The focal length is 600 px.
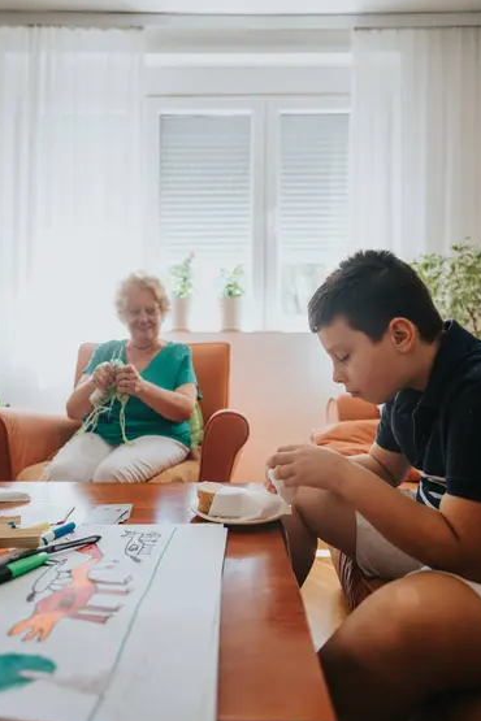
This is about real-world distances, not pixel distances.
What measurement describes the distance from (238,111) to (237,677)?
10.2ft

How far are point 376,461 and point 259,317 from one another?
205 centimetres

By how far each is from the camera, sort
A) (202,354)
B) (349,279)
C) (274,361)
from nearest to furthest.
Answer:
(349,279) → (202,354) → (274,361)

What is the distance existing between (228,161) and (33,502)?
243 centimetres

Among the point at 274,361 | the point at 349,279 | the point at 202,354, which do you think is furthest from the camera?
the point at 274,361

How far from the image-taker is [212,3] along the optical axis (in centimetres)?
290

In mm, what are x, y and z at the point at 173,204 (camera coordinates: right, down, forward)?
(-364, -848, 3263)

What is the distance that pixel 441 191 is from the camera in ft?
9.97

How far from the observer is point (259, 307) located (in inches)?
128

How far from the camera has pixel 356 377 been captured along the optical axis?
101 centimetres

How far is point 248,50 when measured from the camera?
10.1 ft

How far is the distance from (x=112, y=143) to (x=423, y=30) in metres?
1.66

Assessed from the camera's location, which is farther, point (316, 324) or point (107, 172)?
point (107, 172)

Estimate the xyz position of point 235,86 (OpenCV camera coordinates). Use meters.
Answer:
(-0.02, -1.47, 3.22)

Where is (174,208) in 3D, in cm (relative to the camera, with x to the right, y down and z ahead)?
(-36, -83, 327)

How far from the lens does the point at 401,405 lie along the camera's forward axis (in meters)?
1.11

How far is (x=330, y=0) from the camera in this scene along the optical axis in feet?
9.47

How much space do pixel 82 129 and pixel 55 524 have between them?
2.44m

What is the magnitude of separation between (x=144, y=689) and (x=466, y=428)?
560 millimetres

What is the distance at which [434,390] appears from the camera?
98 centimetres

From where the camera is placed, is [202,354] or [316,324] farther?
[202,354]

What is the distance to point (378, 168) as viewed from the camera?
3.02 metres

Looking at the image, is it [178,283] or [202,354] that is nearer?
[202,354]
